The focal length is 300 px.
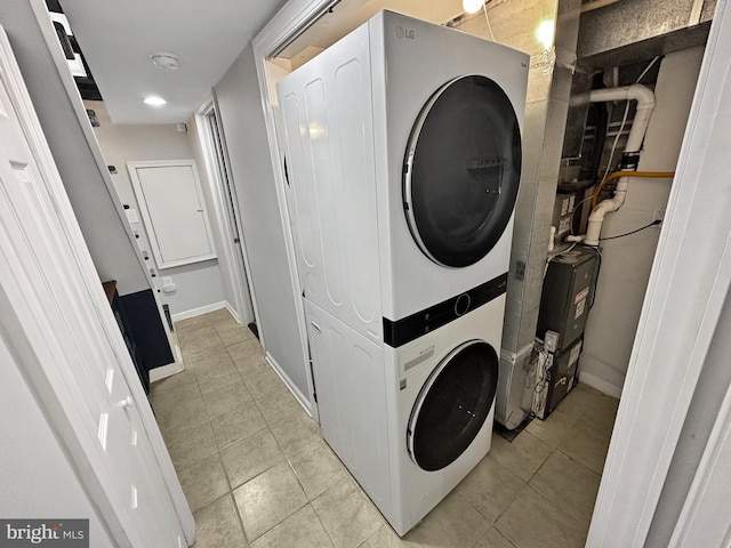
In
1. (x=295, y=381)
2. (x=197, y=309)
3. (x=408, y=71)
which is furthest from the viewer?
(x=197, y=309)

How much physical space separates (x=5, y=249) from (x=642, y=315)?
110 cm

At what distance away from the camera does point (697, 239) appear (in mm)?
420

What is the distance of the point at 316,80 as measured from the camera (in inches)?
38.7

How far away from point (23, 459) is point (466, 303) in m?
1.18

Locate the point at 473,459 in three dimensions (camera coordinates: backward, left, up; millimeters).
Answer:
(-1532, -554, -953)

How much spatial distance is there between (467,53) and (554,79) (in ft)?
1.87

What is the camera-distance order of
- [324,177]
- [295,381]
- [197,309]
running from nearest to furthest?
[324,177] → [295,381] → [197,309]

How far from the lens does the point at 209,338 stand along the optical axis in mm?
3117

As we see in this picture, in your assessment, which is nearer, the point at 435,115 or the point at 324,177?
the point at 435,115

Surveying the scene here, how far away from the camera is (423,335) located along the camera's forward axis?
1.03m

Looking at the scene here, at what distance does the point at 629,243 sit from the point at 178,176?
399 centimetres

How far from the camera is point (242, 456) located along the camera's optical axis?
1776mm

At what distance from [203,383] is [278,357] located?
0.64 metres

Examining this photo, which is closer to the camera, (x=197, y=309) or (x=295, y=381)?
(x=295, y=381)

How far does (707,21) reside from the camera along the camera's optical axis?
43.8 inches

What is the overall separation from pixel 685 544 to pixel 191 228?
3.97 m

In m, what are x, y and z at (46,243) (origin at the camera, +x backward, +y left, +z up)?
(-0.77, 0.83, 0.08)

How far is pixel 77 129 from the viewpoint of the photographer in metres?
1.44

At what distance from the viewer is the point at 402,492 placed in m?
1.20

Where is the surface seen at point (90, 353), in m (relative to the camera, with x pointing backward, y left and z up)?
(-0.85, 0.78, -0.23)

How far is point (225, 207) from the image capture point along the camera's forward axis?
2.81 metres

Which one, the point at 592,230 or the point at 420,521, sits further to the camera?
the point at 592,230
